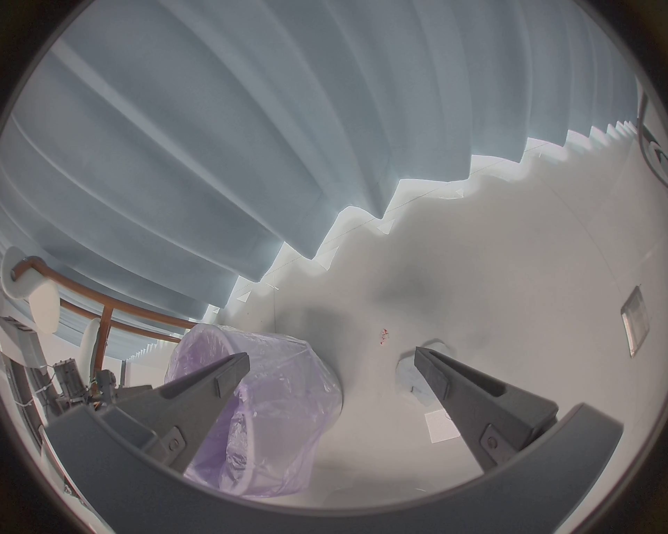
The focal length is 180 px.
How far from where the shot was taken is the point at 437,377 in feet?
0.232

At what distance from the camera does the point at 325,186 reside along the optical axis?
39.9cm

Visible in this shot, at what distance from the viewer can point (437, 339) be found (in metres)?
0.278

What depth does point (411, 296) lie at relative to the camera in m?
0.336

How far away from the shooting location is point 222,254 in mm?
419

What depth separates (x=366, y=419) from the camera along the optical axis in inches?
10.79

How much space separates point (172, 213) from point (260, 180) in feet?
0.706

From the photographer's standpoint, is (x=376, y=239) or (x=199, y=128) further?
(x=376, y=239)

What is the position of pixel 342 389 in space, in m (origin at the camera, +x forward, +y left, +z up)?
(0.323, -0.019, -0.245)

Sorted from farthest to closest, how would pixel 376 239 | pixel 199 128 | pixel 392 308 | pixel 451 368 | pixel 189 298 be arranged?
pixel 189 298, pixel 376 239, pixel 392 308, pixel 199 128, pixel 451 368

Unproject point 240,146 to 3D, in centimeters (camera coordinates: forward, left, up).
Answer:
(24.8, 15.6, 20.6)

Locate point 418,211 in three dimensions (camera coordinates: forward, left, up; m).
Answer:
(0.404, -0.207, 0.138)

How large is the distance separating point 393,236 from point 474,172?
0.276m

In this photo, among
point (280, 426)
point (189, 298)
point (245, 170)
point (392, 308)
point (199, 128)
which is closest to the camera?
point (280, 426)

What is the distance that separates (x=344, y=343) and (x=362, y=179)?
335mm

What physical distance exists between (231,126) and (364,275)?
1.277ft

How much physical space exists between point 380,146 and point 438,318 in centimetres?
34.5

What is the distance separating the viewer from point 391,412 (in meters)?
0.261

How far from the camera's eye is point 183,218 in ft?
1.039

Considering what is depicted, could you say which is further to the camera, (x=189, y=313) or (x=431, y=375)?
(x=189, y=313)

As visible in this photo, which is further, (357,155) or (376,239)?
(376,239)

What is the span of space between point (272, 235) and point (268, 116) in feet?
1.021

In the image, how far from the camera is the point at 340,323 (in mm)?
391
